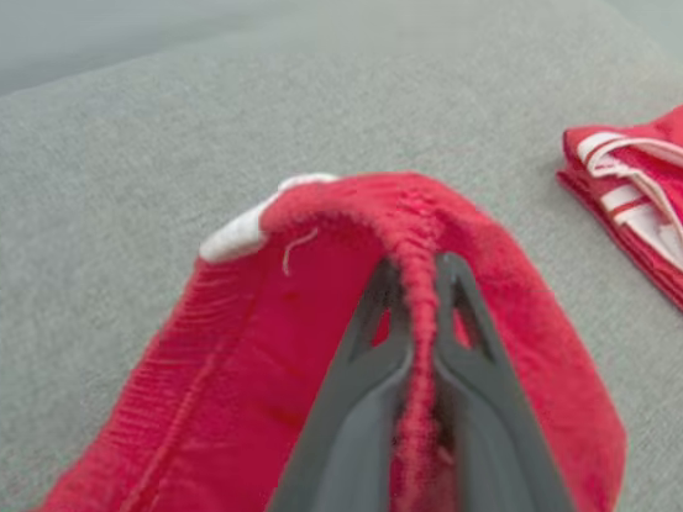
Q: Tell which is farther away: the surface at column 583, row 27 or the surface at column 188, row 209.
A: The surface at column 583, row 27
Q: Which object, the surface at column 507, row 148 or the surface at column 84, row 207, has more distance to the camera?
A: The surface at column 507, row 148
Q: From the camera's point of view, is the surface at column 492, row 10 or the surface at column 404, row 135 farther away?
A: The surface at column 492, row 10
